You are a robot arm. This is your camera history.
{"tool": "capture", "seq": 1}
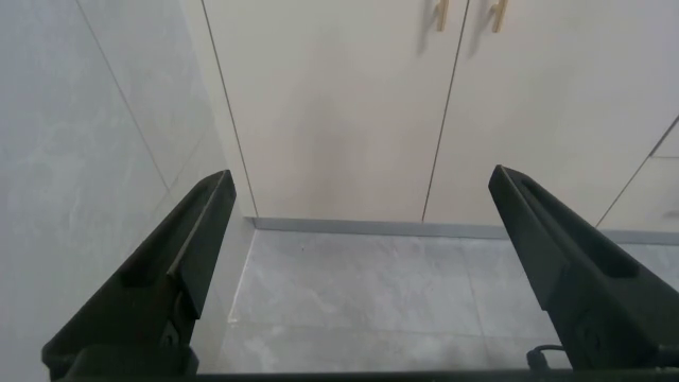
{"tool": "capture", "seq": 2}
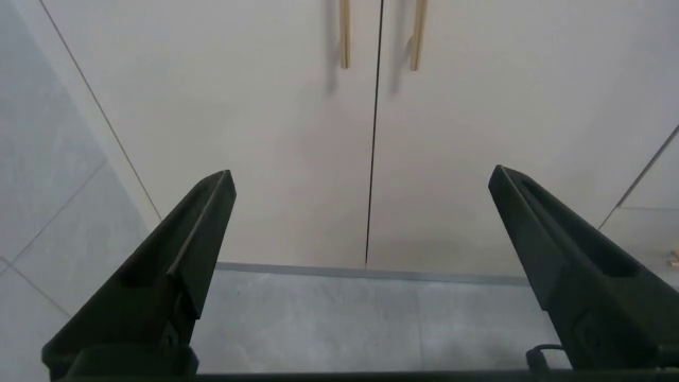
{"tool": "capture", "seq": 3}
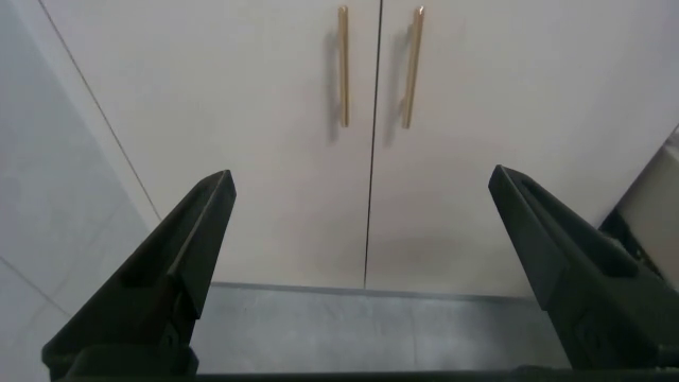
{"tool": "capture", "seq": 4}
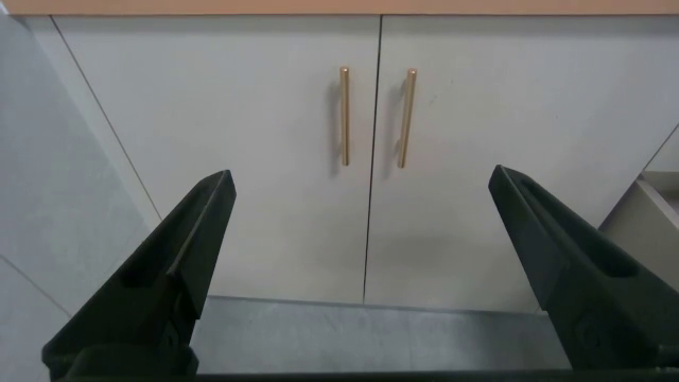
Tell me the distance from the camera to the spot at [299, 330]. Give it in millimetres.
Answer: Approximately 862mm.
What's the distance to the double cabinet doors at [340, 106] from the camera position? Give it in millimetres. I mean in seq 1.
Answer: Approximately 618mm.
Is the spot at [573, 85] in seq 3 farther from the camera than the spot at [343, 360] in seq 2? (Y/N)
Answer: N.
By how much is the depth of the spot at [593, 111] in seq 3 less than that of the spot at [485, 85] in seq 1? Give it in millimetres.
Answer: 141mm.
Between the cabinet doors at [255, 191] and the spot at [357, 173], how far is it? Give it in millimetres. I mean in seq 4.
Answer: Approximately 172mm.
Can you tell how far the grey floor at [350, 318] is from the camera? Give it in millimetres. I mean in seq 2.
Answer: Approximately 734mm.
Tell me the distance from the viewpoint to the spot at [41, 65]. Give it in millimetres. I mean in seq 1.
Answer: Approximately 288mm.
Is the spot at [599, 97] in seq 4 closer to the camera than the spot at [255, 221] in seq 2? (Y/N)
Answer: Y.
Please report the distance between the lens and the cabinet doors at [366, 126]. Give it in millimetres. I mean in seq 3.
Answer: Approximately 474mm.
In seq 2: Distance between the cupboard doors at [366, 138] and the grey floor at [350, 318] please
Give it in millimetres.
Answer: Approximately 424mm.
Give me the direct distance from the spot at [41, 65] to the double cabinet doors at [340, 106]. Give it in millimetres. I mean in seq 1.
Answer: Approximately 420mm.
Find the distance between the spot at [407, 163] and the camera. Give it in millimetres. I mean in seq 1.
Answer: Approximately 701mm.
